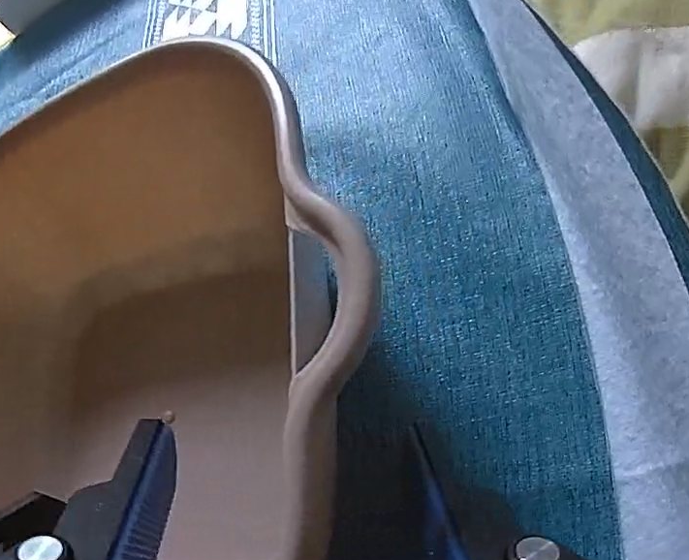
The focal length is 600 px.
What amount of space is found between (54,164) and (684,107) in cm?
37.5

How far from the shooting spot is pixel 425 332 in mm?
153

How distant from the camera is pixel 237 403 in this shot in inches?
6.41

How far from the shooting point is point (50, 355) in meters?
0.187

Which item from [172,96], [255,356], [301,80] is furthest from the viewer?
[301,80]

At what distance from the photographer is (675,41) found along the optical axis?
0.345m

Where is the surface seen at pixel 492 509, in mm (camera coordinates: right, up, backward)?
(25, -37, -90)

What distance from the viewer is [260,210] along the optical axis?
0.167 m

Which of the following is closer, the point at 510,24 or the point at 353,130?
the point at 510,24

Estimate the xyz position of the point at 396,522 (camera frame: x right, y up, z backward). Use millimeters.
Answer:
(14, -59, -136)

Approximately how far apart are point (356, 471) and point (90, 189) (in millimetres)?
114

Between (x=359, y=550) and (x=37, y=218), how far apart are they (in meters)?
0.140

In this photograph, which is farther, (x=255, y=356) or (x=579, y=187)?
(x=255, y=356)

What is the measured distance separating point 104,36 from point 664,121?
35.3 cm

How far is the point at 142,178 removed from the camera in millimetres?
167

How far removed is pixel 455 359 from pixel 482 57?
0.096 m

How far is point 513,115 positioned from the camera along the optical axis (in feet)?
0.543

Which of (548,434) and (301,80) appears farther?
(301,80)

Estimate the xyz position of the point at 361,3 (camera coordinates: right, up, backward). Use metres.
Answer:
(0.008, 0.105, -0.209)

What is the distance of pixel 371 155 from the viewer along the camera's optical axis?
0.591 feet

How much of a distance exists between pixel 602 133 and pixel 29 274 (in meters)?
0.175

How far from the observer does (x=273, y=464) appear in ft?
0.498

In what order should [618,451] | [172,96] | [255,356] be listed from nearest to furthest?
[618,451], [172,96], [255,356]
